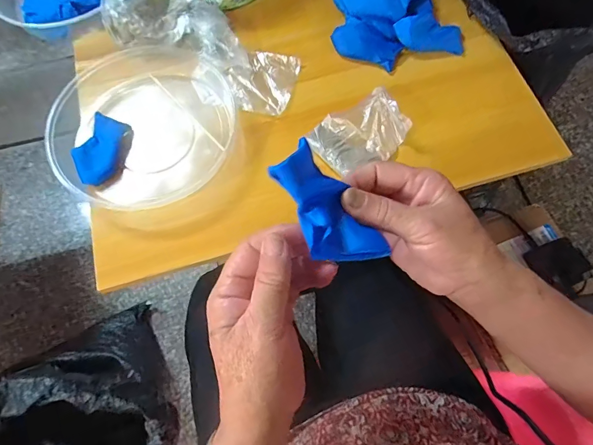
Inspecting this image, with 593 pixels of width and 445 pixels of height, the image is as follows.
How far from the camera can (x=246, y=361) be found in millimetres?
217

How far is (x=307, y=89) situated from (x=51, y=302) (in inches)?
33.71

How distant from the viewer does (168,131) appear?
513 mm

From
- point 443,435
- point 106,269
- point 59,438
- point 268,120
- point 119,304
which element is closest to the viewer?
point 443,435

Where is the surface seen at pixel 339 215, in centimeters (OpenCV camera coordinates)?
(2.8, -0.5, 24.7)

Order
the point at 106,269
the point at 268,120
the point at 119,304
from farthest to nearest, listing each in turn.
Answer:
the point at 119,304 → the point at 268,120 → the point at 106,269

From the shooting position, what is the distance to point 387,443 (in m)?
0.344

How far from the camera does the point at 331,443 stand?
37.0cm

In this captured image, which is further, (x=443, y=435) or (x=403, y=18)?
(x=403, y=18)

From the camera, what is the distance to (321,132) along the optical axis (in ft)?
1.602

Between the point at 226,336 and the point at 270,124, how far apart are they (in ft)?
1.115

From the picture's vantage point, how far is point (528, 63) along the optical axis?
0.532 meters

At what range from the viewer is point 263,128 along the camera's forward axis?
0.499m

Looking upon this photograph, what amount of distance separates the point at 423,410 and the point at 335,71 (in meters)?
0.437

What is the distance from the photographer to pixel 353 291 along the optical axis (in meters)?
0.496

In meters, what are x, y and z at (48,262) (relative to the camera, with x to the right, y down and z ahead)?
(-0.652, 0.104, 0.985)

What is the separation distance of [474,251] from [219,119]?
0.381 meters

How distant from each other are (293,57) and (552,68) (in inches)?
14.29

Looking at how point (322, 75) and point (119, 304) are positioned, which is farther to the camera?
point (119, 304)

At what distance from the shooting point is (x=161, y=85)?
528 millimetres

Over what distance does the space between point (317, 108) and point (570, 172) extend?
87.1 cm

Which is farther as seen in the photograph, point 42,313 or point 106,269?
point 42,313

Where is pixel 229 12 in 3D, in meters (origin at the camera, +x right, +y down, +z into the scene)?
(-0.107, -0.337, 0.603)
